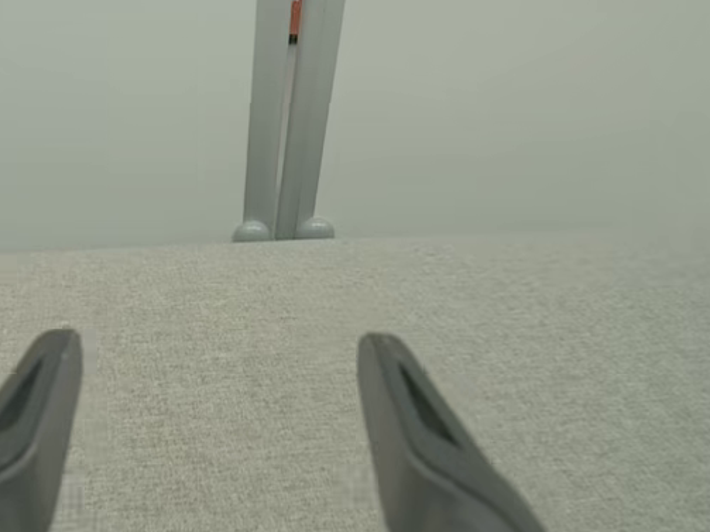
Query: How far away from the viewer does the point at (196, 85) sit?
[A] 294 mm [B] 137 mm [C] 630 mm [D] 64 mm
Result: [C] 630 mm
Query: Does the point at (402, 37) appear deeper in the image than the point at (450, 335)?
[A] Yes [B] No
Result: [A] Yes
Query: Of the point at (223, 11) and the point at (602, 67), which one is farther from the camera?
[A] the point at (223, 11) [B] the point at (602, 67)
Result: [B] the point at (602, 67)
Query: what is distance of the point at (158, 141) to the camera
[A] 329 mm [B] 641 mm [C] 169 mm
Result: [B] 641 mm
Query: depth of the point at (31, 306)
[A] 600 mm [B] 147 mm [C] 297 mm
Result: [C] 297 mm
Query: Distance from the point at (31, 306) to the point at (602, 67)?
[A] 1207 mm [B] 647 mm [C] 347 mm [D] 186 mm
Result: [B] 647 mm
